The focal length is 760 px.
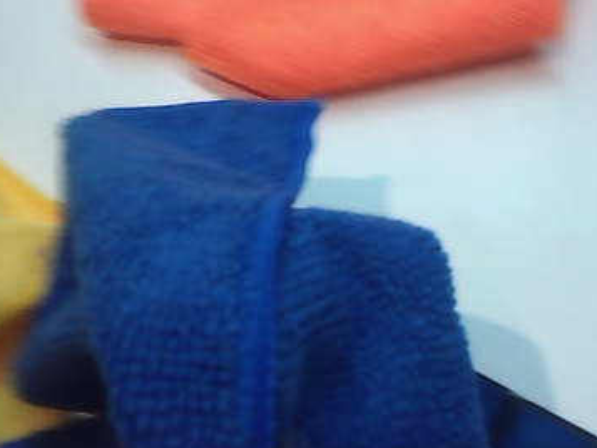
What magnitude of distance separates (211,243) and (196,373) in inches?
0.88

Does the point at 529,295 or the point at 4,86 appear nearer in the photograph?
the point at 529,295

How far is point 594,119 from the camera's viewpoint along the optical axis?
0.243 m

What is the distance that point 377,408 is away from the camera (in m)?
0.117

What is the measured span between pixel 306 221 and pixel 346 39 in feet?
0.505

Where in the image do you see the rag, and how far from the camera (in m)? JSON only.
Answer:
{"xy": [228, 325], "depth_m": 0.108}

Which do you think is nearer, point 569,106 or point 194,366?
point 194,366

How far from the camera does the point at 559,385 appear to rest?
207 millimetres

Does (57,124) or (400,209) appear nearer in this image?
(400,209)

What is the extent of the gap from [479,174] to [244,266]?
0.479 feet

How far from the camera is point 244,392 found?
102 mm

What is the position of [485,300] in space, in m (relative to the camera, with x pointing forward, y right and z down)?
(0.223, 0.055, 0.022)

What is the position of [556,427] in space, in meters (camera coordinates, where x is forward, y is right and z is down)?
(0.148, 0.049, 0.039)

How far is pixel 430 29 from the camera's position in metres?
0.253

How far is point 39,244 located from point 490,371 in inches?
5.45

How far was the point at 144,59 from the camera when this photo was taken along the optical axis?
0.990 ft

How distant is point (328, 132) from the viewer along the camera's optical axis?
0.264 m

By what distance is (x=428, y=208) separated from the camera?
0.242m
